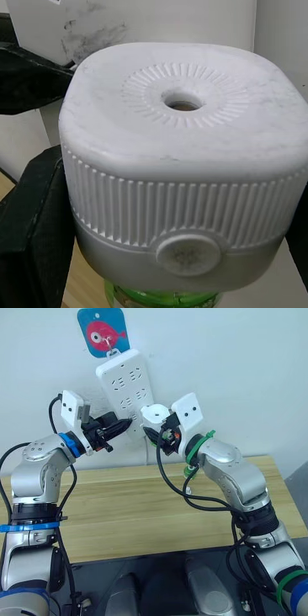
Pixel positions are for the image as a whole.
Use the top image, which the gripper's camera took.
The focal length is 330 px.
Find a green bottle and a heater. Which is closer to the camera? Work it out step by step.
Green bottle: pixel (164, 304), depth ≈ 8.9 cm
Heater: pixel (187, 163), depth ≈ 5.9 cm
Depths: 5.9 < 8.9
Closer to the camera: heater
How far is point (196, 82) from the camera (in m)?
0.085
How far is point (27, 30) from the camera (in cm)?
11.4
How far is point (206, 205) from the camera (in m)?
0.063
